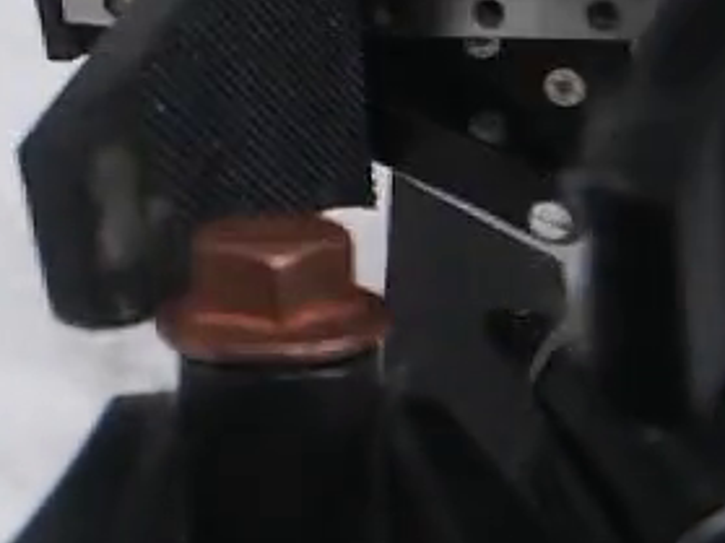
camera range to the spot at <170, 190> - 108 millimetres
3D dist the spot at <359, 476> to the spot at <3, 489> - 368 millimetres
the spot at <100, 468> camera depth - 100 millimetres
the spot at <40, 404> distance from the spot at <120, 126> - 393 millimetres
